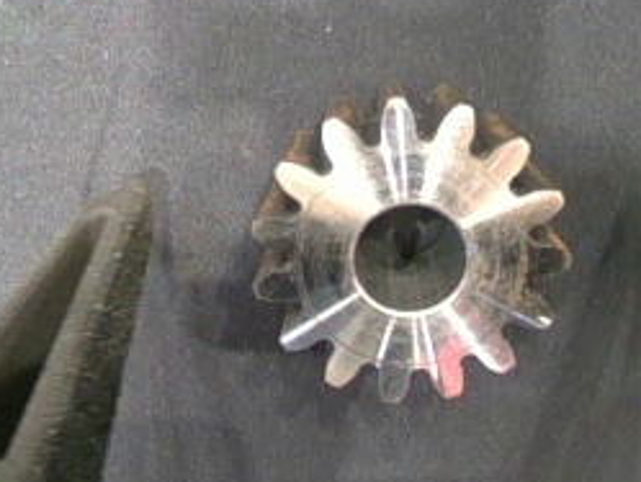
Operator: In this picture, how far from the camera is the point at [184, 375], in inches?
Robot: around 5.7in
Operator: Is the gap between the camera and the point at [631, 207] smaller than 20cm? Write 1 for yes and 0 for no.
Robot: 1
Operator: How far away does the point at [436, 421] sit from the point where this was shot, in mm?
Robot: around 146mm
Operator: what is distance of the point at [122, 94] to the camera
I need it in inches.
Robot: around 5.1in
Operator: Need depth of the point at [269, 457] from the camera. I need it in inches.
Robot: around 5.9in
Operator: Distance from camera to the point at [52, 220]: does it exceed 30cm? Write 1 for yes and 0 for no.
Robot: 0
